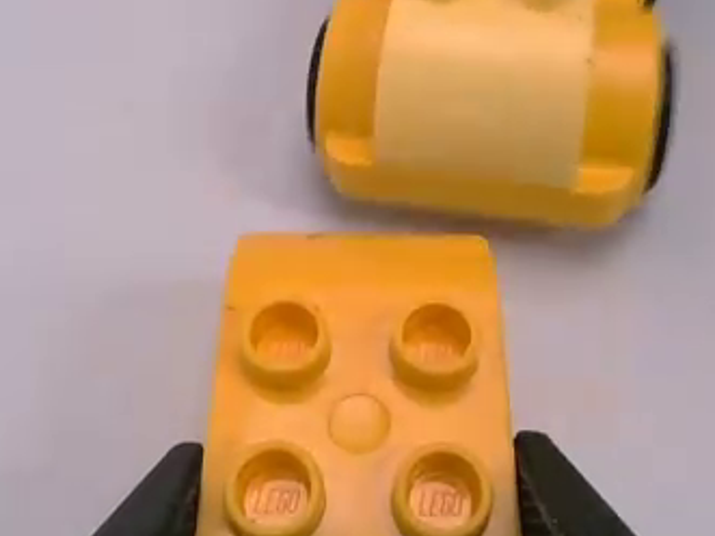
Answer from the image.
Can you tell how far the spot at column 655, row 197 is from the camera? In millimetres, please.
About 165 mm.

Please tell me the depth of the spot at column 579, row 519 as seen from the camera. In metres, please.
About 0.07 m.

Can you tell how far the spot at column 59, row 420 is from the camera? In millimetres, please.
About 147 mm.

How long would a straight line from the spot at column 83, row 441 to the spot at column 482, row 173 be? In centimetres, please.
About 8 cm.

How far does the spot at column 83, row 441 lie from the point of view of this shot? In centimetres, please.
About 14 cm.

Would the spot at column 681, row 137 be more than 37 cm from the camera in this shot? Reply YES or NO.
NO.

